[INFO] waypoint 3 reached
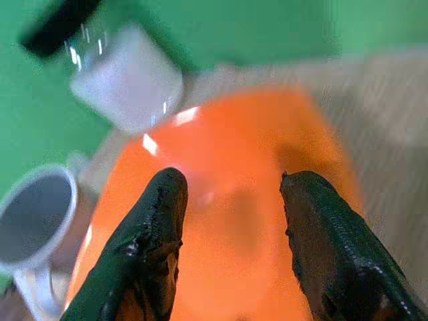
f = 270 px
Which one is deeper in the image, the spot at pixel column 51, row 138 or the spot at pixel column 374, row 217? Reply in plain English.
When the spot at pixel column 374, row 217 and the spot at pixel column 51, row 138 are compared by camera distance, the farther is the spot at pixel column 51, row 138.
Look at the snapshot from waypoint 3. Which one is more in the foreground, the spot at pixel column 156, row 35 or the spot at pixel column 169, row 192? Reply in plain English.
Out of the spot at pixel column 156, row 35 and the spot at pixel column 169, row 192, closest to the camera is the spot at pixel column 169, row 192.
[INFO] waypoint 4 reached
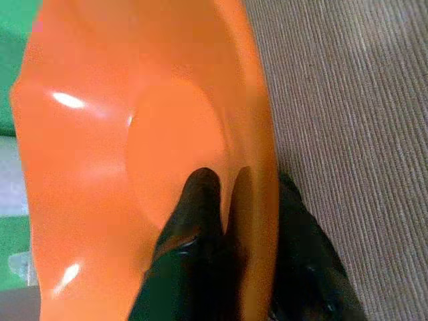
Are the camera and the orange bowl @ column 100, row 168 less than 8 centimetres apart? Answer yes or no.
No.
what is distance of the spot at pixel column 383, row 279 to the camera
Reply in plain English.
The distance from the camera to the spot at pixel column 383, row 279 is 9.5 centimetres.
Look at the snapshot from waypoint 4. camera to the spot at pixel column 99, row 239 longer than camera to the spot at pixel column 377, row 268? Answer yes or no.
Yes.
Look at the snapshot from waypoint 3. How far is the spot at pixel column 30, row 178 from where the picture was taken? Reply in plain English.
Looking through the camera, the spot at pixel column 30, row 178 is about 24.2 centimetres away.
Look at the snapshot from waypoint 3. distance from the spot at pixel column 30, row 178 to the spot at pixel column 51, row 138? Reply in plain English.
Taking depth into account, the spot at pixel column 30, row 178 and the spot at pixel column 51, row 138 are 11.0 centimetres apart.
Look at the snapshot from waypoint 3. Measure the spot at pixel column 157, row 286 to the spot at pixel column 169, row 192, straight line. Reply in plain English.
The spot at pixel column 169, row 192 lies at a distance from the spot at pixel column 157, row 286 of about 2.6 centimetres.
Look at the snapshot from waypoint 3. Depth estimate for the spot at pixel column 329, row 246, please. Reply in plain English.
The spot at pixel column 329, row 246 has a depth from the camera of 6.4 centimetres.
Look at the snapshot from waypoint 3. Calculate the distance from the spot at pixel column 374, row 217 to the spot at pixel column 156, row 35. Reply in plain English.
The direct distance between the spot at pixel column 374, row 217 and the spot at pixel column 156, row 35 works out to 25.5 centimetres.
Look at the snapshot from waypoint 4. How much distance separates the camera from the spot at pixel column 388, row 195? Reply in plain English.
By my estimate, the spot at pixel column 388, row 195 is 9.4 centimetres from the camera.
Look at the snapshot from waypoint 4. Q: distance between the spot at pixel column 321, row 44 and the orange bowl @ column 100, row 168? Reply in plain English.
The straight-line distance between the spot at pixel column 321, row 44 and the orange bowl @ column 100, row 168 is 15.0 centimetres.
